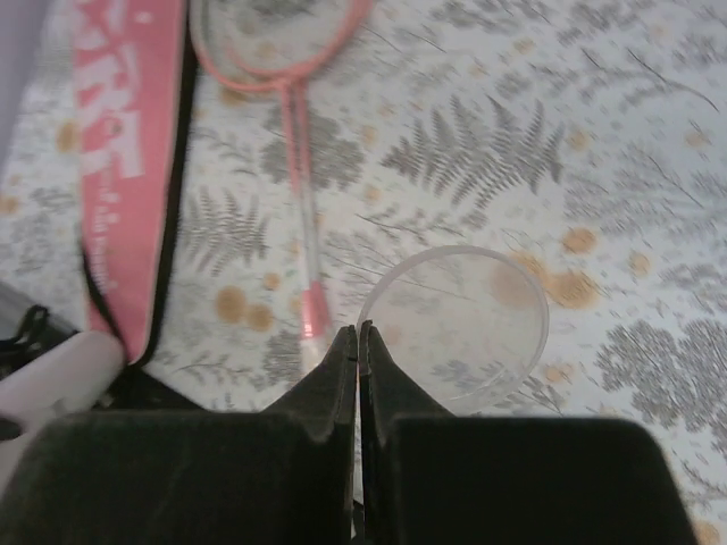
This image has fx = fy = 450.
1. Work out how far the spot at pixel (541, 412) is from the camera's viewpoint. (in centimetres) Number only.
34.9
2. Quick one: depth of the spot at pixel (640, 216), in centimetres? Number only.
33.2
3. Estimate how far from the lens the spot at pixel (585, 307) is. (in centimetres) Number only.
34.2
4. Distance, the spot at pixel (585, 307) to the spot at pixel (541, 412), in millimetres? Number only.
89
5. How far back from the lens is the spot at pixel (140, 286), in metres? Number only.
0.507
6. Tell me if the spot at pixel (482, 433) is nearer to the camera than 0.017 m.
no
